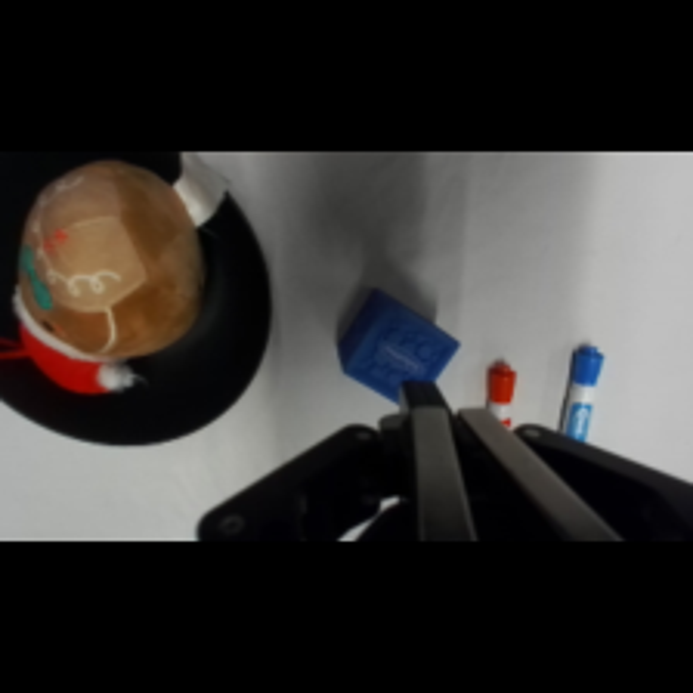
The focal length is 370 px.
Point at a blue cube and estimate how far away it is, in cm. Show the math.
Position in the image: (388, 344)
Endpoints: (371, 386), (417, 317)
Size in the image = sqrt((417 - 371)^2 + (386 - 317)^2) = 83 px
True size ≈ 5.3 cm
Distance = focal length * true size / size in the image = 370 * 5.3 / 83 = 23.6 cm
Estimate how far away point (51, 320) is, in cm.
19.8
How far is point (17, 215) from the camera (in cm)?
23.6
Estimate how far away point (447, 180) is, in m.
0.263
